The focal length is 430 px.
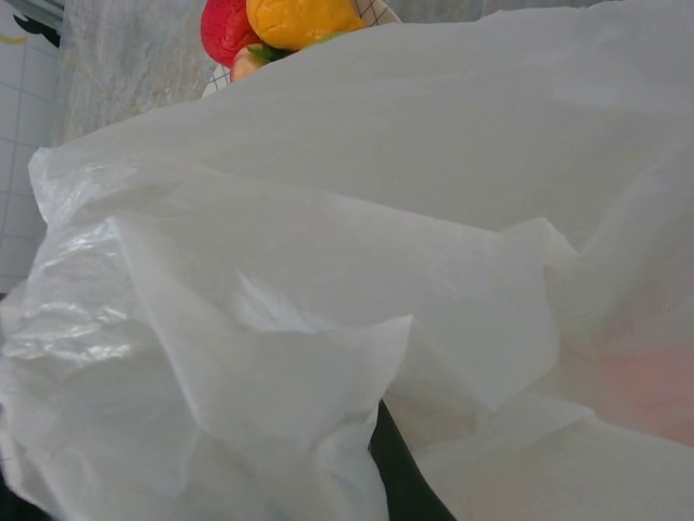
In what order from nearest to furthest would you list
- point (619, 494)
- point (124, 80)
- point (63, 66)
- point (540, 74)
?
point (619, 494) → point (540, 74) → point (124, 80) → point (63, 66)

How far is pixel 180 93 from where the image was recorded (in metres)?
0.45

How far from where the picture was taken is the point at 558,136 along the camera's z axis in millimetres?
201

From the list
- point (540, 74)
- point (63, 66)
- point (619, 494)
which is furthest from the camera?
point (63, 66)

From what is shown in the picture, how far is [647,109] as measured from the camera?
193mm

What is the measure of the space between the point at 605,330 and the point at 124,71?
0.60 meters

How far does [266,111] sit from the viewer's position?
0.20 meters

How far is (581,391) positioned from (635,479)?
1.46 inches

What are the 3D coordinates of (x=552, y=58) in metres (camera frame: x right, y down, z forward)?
(0.102, -0.102, 0.212)

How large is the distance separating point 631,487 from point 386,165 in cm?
16.6

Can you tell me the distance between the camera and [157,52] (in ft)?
1.61

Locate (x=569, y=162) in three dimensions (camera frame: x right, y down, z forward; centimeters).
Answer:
(10.3, -4.7, 19.9)

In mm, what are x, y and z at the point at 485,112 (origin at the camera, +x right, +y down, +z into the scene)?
(66, -73, 208)

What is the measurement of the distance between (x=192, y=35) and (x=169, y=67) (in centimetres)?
4.7

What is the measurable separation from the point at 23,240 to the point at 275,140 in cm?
72.6

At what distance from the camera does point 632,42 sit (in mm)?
204

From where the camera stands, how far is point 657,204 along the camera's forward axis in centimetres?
18.3

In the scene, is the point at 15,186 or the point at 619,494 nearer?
the point at 619,494

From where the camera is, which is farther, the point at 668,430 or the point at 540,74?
the point at 540,74

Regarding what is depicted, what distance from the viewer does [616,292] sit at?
18.8 cm

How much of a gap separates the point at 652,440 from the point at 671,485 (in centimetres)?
1.6

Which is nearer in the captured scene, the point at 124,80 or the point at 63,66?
the point at 124,80

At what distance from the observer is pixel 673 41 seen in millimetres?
195
